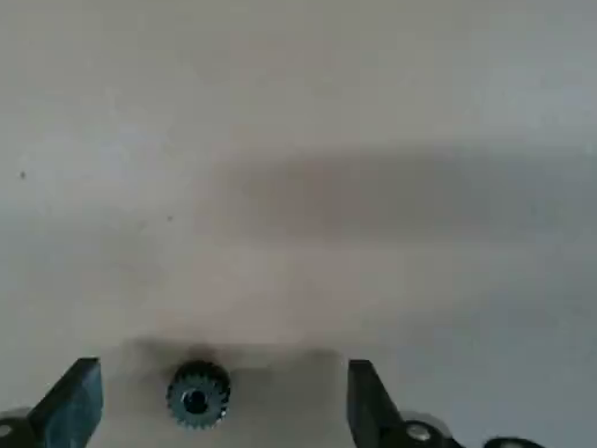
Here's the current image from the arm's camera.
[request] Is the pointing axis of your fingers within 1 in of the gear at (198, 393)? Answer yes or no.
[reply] yes
